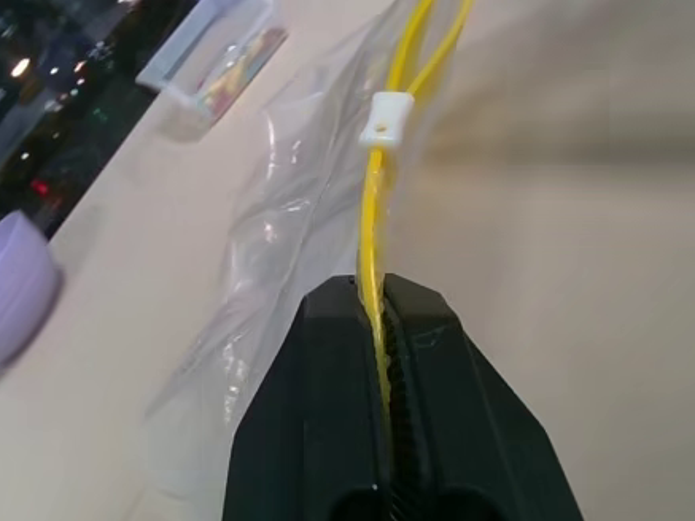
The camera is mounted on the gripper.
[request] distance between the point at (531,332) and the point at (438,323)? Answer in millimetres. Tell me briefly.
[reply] Roughly 75 millimeters.
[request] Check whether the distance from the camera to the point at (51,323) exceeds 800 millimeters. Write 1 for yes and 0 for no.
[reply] 0
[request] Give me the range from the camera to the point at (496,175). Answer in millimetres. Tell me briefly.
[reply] Around 187 millimeters.
